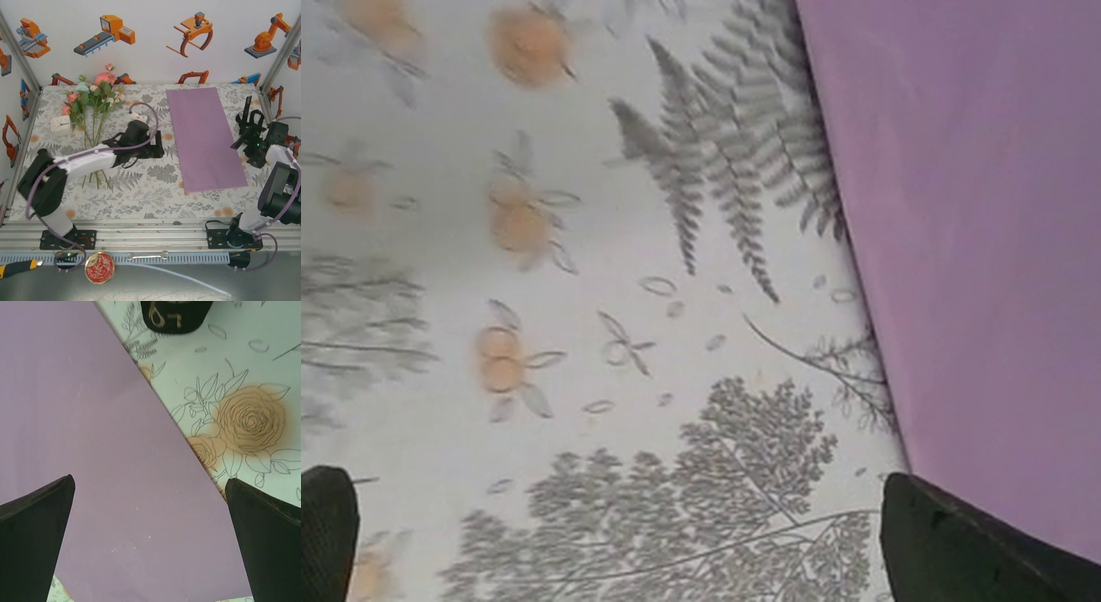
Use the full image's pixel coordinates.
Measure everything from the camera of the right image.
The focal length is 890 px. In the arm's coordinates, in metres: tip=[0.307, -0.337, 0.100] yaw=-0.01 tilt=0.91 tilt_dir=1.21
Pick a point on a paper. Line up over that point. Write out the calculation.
Paper: pixel (1069, 171)
Going straight down, the gripper lands at: (487, 441)
Gap right in the image ≈ 0.194 m
Gap up in the image ≈ 0.081 m
Image right, in the arm's axes = (cos(yaw), sin(yaw)) = (cos(-0.01), sin(-0.01)) = (1.000, -0.010)
Image up, in the arm's axes = (-sin(yaw), cos(yaw)) = (0.010, 1.000)
Move = gap right × image right + gap up × image up = 0.194 × (1.000, -0.010) + 0.081 × (0.010, 1.000) = (0.195, 0.079) m
Target = tip + move = (0.307, -0.337) + (0.195, 0.079) = (0.502, -0.258) m
Length of the move = √(0.195² + 0.079²) = 0.210 m
Already lined up (within 0.02 m)? 0.210 ≥ 0.02, so no
